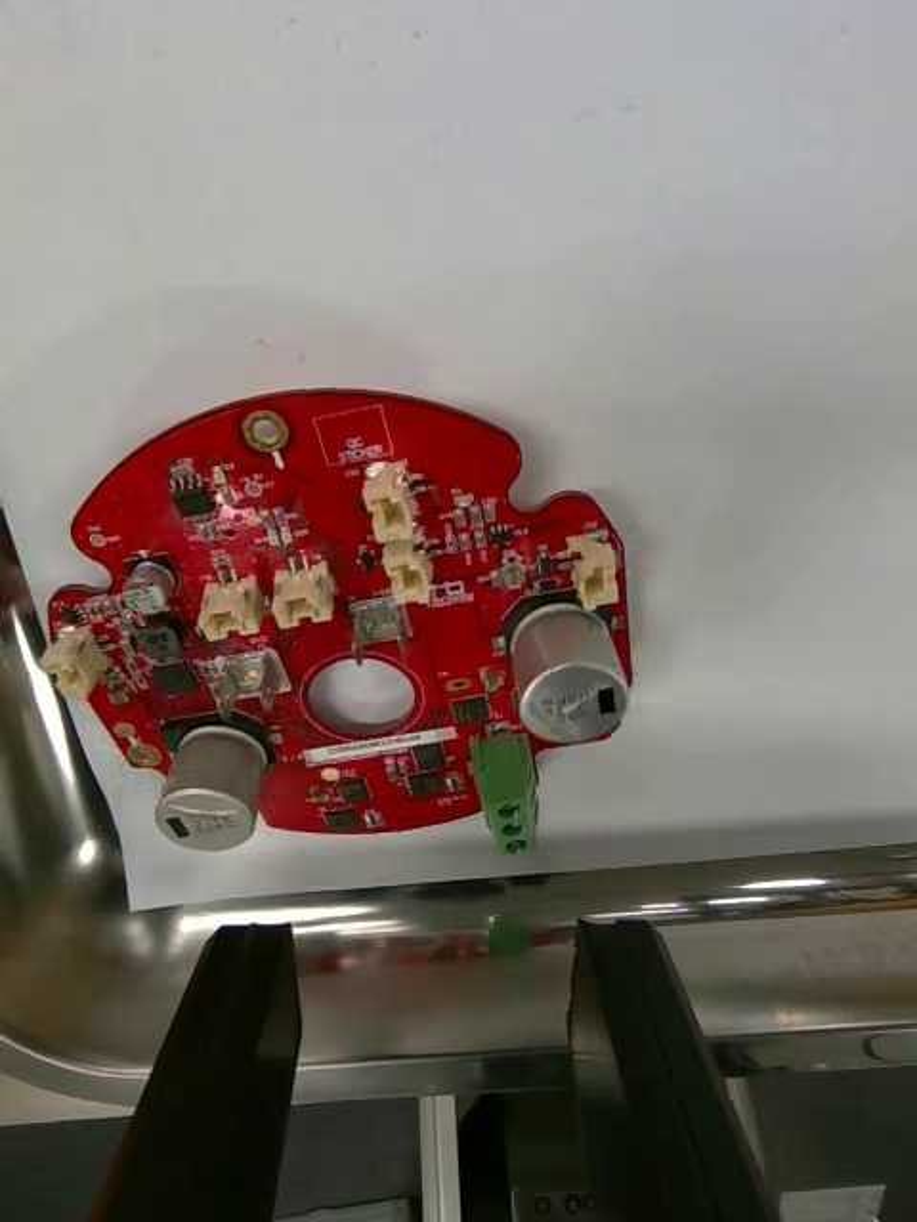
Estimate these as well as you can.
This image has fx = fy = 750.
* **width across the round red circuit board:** 9 centimeters.
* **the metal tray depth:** 15 centimeters.
